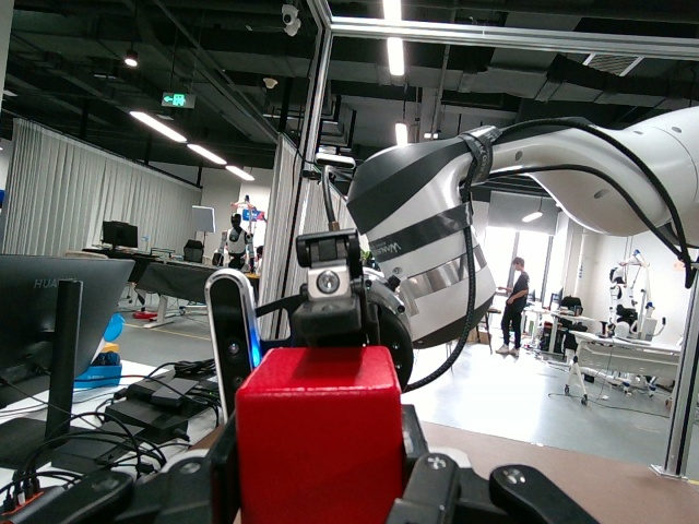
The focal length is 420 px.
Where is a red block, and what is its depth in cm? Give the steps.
Location: (317, 409)
Endpoints: (239, 438), (401, 434)
Apparent span = √((401 - 239)² + (438 - 434)²) = 162 px
True span ≈ 4.7 cm
Depth = focal length × true span / apparent span = 420 × 4.7 / 162 = 12.2 cm
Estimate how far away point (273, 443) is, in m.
0.12
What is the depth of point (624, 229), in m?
0.44
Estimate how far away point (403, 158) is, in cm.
38.0
